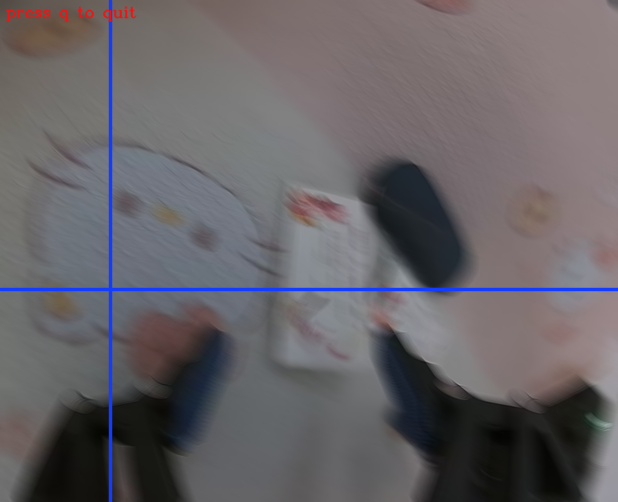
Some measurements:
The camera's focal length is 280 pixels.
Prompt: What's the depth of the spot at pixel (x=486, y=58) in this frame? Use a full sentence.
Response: The spot at pixel (x=486, y=58) appears at a camera distance of 0.171 metres.

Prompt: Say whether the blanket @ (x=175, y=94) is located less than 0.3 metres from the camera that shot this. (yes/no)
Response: yes

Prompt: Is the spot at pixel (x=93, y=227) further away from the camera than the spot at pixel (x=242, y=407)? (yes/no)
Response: no

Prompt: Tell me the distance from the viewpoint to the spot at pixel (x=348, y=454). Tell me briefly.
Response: The depth of the spot at pixel (x=348, y=454) is 0.156 metres.

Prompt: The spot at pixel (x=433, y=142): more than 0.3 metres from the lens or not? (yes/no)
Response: no

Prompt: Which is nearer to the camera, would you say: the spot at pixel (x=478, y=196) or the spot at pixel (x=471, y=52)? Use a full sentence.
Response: In the comparison between the spot at pixel (x=478, y=196) and the spot at pixel (x=471, y=52), the closer to the camera is the spot at pixel (x=471, y=52).

